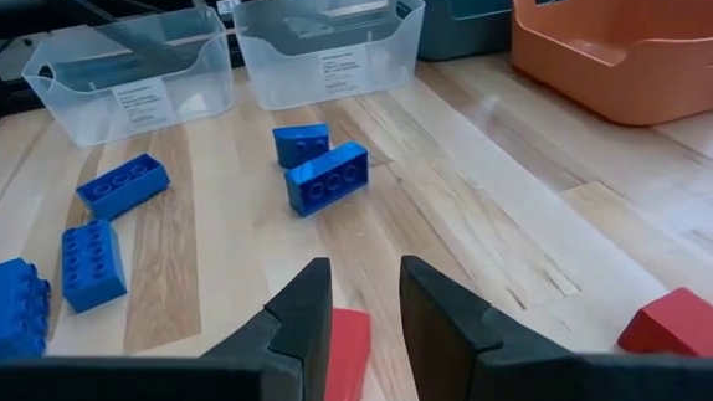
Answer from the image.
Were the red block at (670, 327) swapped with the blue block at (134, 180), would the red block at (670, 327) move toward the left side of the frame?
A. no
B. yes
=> B.
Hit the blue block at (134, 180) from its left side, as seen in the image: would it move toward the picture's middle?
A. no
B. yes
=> B.
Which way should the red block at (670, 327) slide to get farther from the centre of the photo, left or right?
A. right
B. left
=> A.
